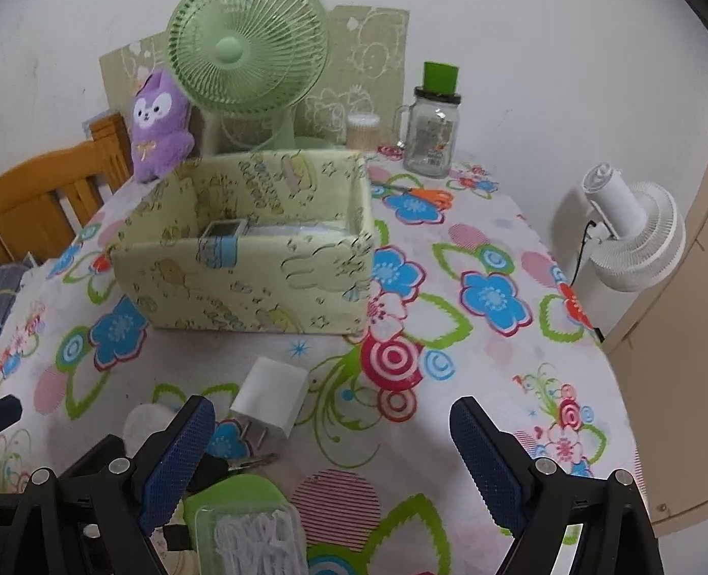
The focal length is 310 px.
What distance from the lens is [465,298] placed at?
0.953ft

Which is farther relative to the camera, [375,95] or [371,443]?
[375,95]

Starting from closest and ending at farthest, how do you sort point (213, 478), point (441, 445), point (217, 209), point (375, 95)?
point (213, 478)
point (441, 445)
point (217, 209)
point (375, 95)

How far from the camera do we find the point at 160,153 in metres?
0.43

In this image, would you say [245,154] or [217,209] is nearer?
[245,154]

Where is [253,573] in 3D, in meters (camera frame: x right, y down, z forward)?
(-0.052, 0.153, 0.110)

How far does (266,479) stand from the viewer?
16.4 cm

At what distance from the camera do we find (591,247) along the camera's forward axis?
56.0 cm

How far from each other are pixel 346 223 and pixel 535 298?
0.716ft

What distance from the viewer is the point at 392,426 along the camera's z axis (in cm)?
20.1

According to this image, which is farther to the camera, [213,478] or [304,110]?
[304,110]

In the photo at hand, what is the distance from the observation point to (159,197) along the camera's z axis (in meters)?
0.24

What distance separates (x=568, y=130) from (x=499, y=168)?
0.21m

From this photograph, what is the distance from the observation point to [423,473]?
0.583ft

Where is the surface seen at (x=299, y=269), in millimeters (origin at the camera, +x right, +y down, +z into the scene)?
(-34, -11, 195)

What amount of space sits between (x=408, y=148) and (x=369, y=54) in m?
0.20

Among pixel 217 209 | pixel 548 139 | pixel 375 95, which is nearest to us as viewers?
pixel 217 209

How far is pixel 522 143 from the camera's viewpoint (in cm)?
56.3

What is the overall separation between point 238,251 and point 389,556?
212 millimetres

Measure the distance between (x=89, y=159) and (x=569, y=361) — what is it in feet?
2.90

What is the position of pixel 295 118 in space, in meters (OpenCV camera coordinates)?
(-0.105, -0.324, 0.530)

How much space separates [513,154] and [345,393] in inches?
24.96

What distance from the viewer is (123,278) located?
193 millimetres
